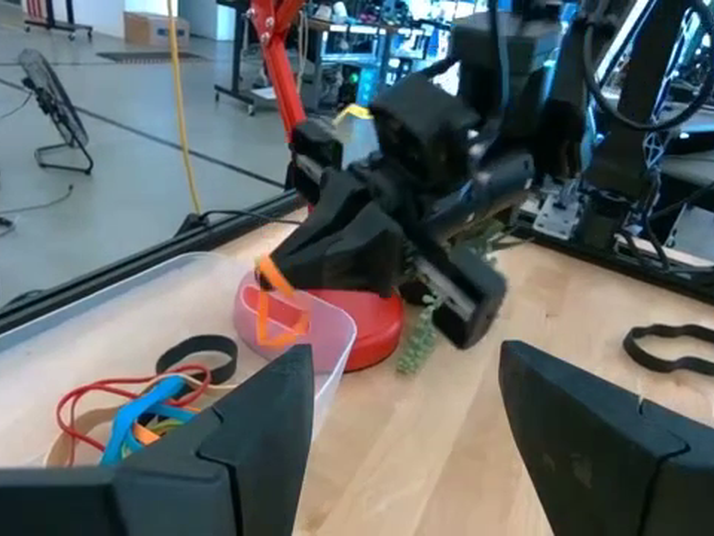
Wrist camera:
Is it pixel (271, 343) or pixel (48, 414) that's closer to the camera? Tell me briefly. -> pixel (48, 414)
Is it pixel (137, 70) or pixel (662, 487) that's closer to the camera? Tell me briefly. -> pixel (662, 487)
Is it pixel (310, 48) or pixel (421, 434) that's closer to the camera? Tell me briefly. -> pixel (421, 434)
For this image, is pixel (185, 405) less than 70 centimetres away from the camera? (Y/N) -> Y
For the log: distance between pixel (310, 48) and pixel (48, 414)? Tell me briefly. -> Roughly 471.4 centimetres.
Q: distance between pixel (421, 434) and pixel (185, 405)? Tell me briefly. -> Around 16.3 centimetres, point to point.
